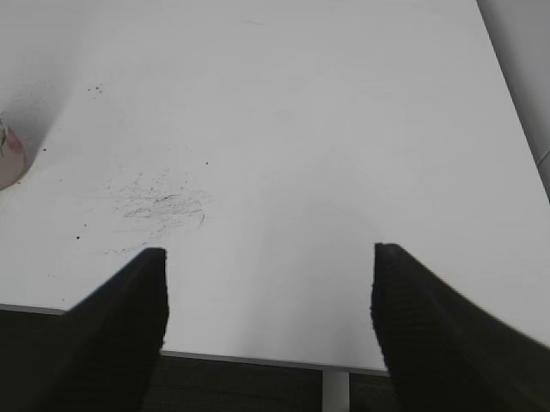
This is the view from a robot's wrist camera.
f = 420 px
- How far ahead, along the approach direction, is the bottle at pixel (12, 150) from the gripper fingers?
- Around 28.8 centimetres
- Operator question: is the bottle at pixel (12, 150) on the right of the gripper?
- No
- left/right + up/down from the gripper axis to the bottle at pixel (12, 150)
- Left by 24.0 centimetres, down by 5.9 centimetres
